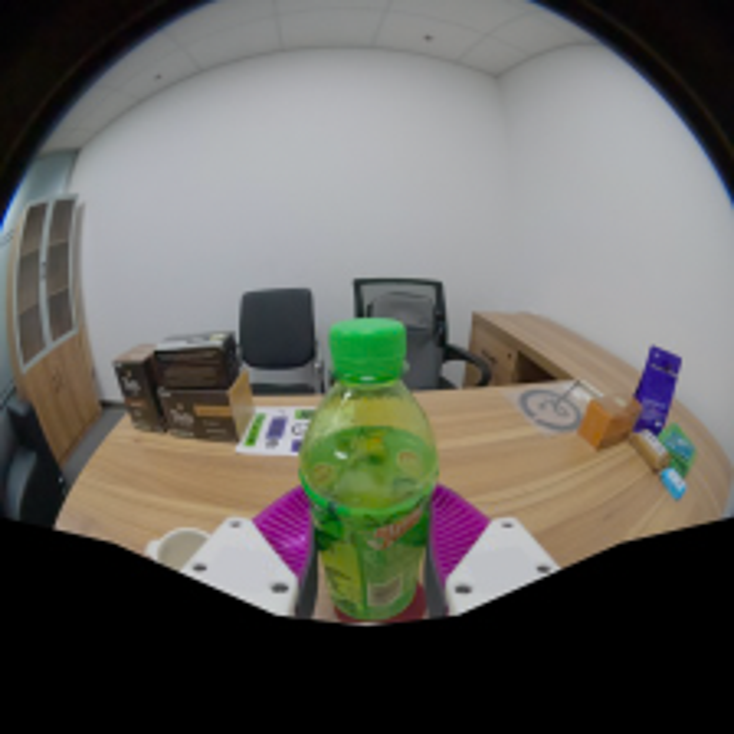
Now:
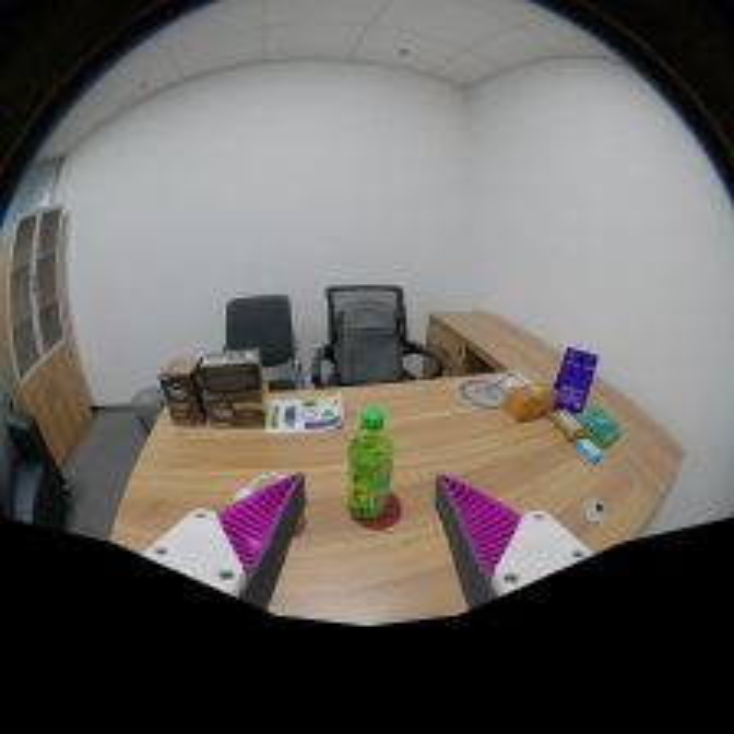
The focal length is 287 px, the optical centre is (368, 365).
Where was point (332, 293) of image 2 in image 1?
[360, 285]
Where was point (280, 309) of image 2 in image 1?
[301, 304]
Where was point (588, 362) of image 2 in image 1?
[671, 366]
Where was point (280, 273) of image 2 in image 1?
[303, 265]
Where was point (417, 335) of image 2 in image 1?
[458, 338]
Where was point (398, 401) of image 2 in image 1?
[435, 416]
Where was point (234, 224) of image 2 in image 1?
[253, 211]
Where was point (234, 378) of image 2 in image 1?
[193, 370]
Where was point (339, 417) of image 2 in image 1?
hidden
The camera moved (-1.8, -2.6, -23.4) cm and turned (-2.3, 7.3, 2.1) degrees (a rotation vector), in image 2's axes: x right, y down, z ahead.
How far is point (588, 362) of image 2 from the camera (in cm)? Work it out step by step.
Match in image 1: (671, 366)
Lens distortion: too large to triangulate
Depth ~ 64.6 cm
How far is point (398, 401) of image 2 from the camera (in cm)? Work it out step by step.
Match in image 1: (435, 416)
Lens distortion: small
Corrected for the turn = (435, 416) rotated by (2.3, -7.3, -2.1) degrees = (399, 401)
Disparity in x = 399 - 398 = 1 px, too small to triangulate
Depth ~ 75.8 cm
